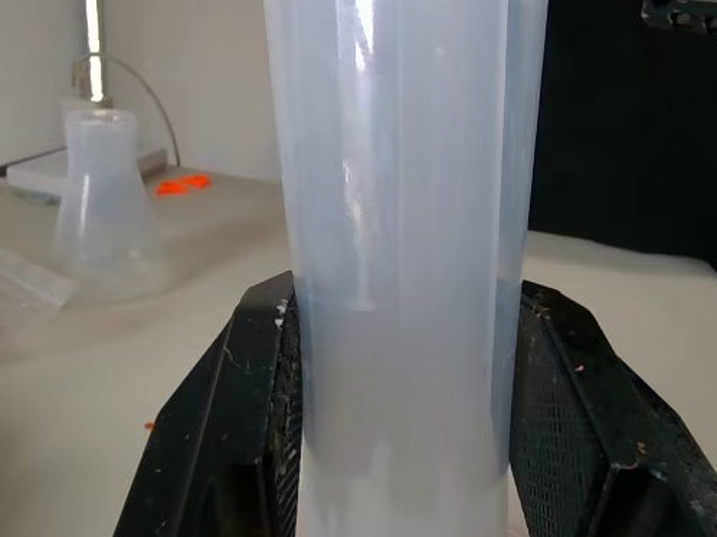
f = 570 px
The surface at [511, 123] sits 7 cm from the camera.
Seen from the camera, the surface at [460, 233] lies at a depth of 7 cm.
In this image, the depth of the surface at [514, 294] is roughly 8 cm.
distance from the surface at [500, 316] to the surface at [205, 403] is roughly 4 cm
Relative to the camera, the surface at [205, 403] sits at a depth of 7 cm.
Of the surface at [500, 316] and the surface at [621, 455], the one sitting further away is the surface at [500, 316].
